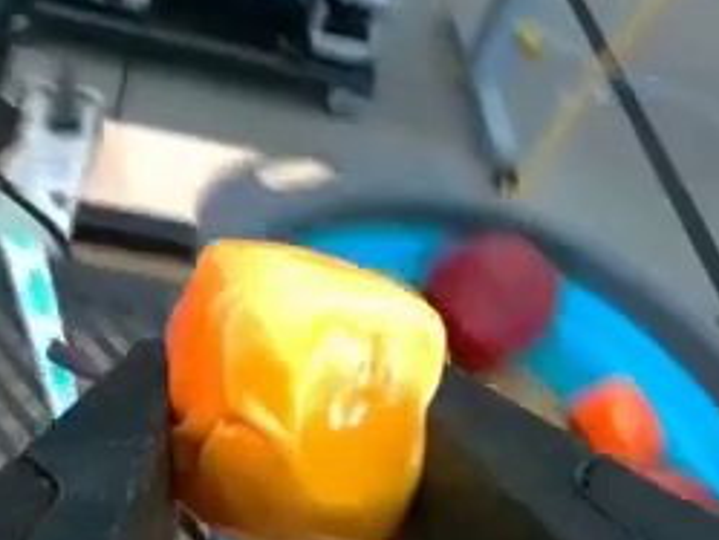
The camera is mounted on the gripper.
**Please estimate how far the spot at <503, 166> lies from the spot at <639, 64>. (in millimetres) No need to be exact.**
910 millimeters

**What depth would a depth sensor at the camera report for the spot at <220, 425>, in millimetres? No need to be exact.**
84 millimeters

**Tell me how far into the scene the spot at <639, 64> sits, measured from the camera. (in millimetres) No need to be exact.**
3035 millimeters

